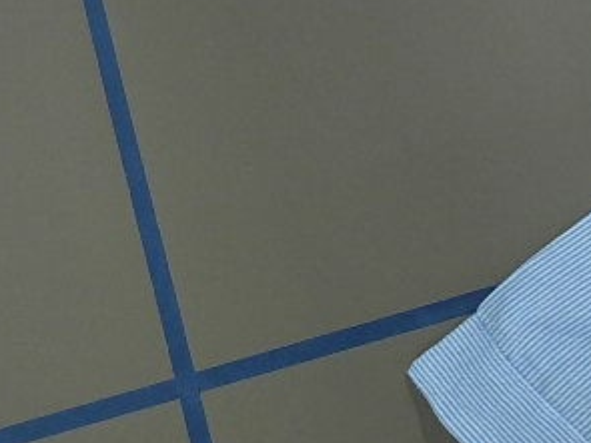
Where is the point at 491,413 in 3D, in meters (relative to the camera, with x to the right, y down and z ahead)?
(0.091, 0.089, 0.430)

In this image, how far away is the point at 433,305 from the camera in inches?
17.81

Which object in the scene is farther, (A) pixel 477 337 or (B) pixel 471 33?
(B) pixel 471 33

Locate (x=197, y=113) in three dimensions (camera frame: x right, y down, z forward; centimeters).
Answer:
(-5.0, -5.6, 48.0)

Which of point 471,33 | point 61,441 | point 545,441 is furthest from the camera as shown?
point 471,33

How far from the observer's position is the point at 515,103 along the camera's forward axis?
47.0 cm

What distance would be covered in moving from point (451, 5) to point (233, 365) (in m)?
0.217

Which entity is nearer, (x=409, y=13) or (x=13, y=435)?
(x=13, y=435)

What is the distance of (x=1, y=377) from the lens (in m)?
0.457

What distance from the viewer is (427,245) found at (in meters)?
0.458

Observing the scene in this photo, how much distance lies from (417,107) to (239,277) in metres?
0.125

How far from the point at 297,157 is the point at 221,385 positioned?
119 mm

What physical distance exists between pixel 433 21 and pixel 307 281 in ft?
0.497

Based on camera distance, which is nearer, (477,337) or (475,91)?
(477,337)

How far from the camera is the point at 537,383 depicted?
0.435m

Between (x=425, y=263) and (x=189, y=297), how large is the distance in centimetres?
11.7

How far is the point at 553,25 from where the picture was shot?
18.82 inches

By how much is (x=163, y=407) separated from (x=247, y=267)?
0.256 ft

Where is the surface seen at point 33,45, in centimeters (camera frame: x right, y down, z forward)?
(-13.7, -9.3, 49.5)

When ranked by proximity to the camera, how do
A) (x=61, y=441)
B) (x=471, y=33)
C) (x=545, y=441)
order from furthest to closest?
(x=471, y=33) → (x=61, y=441) → (x=545, y=441)

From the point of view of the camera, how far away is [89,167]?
1.568 feet

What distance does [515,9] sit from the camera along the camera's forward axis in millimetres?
481

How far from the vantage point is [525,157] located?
0.464 m
